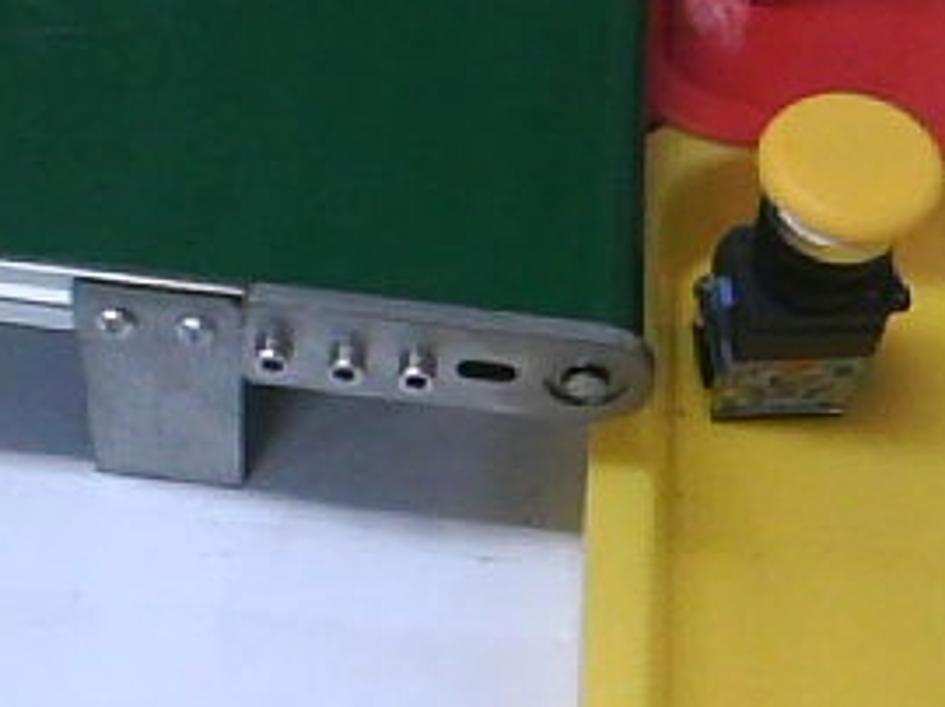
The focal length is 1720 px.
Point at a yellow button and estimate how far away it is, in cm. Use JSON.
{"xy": [848, 166], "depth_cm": 34.8}
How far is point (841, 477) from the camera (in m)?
0.399
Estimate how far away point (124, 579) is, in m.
0.375
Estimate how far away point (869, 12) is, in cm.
48.0
